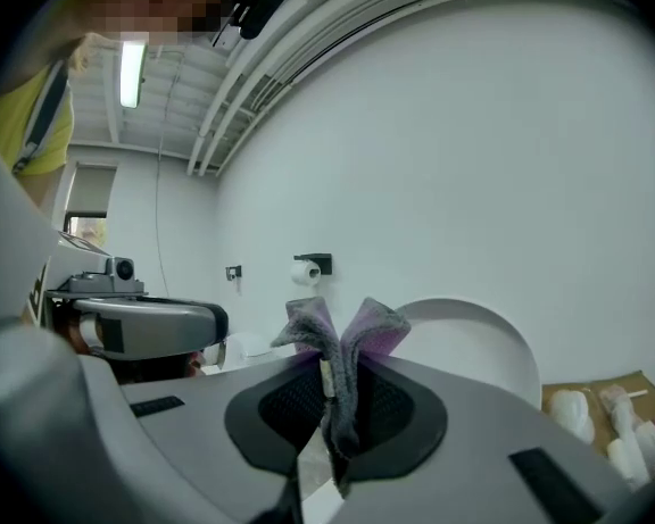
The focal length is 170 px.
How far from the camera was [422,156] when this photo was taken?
50.2cm

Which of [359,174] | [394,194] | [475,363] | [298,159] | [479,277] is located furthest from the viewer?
[298,159]

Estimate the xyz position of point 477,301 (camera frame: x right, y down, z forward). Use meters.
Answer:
(0.220, 0.058, 0.198)

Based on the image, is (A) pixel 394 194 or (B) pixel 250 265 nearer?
(A) pixel 394 194

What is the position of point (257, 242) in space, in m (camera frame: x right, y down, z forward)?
(-0.540, -0.150, 1.285)

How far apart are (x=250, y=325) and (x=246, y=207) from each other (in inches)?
41.40

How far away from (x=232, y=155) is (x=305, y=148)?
1.571 metres

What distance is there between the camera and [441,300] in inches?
9.56

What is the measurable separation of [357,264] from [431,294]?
0.997 ft

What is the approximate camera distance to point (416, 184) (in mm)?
523

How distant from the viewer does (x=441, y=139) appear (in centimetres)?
45.0

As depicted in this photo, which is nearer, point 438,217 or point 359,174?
point 438,217

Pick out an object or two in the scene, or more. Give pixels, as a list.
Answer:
- purple-and-grey cloth (346,338)

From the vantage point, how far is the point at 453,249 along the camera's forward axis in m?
0.449

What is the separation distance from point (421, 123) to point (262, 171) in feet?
3.968

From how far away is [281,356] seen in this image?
1075 millimetres

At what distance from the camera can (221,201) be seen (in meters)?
2.087

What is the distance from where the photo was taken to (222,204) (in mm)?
2037
